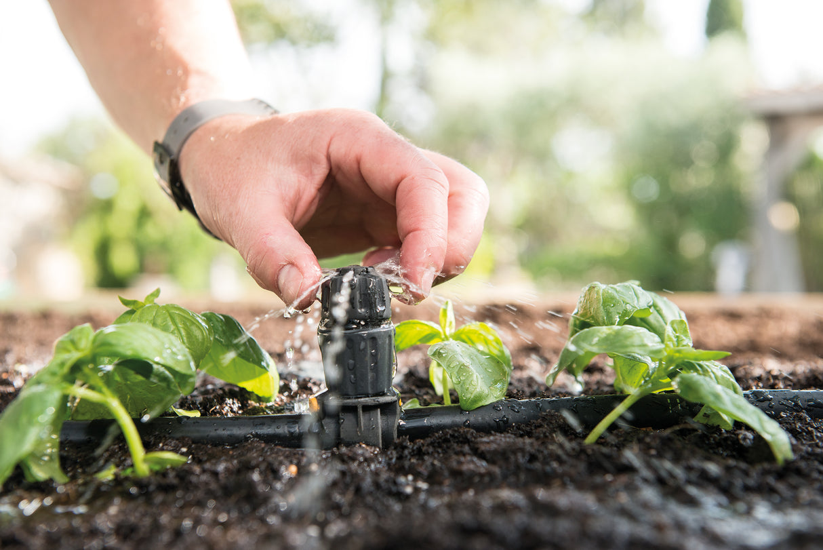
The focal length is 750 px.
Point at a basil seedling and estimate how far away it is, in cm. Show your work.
Position in the image: (657, 361)
Edge pixels: (575, 308), (790, 445)
Apparent size = sqrt((790 - 575)^2 + (445 - 308)^2) = 255 px
Physical size ≈ 9.7 cm
Depth = focal length * physical size / apparent size = 750 * 9.7 / 255 = 28.5 cm
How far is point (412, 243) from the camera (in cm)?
32.4
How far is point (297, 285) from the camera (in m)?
0.305
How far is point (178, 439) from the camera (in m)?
0.288
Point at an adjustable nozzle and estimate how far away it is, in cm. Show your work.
Position in the image: (358, 357)
Edge pixels: (350, 266), (368, 443)
Apparent size = sqrt((368 - 350)^2 + (443 - 266)^2) = 178 px
Physical size ≈ 6.8 cm
Depth = focal length * physical size / apparent size = 750 * 6.8 / 178 = 28.7 cm
